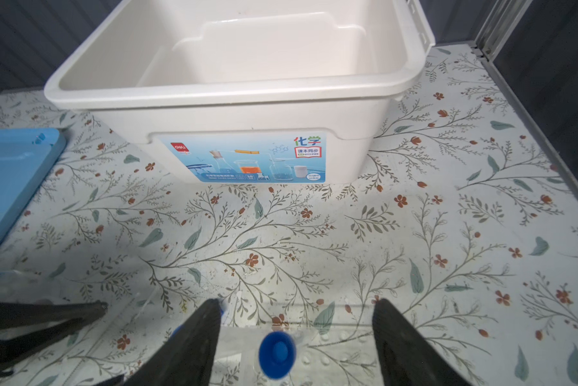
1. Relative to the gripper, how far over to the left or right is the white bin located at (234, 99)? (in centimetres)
left 4.6
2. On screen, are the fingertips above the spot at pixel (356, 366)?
yes
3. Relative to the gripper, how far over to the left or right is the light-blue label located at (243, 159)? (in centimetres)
left 6.1
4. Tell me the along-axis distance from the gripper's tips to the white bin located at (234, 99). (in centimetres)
11.5
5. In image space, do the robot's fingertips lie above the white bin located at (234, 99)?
no
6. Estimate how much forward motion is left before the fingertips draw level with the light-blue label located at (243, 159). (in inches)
7.3
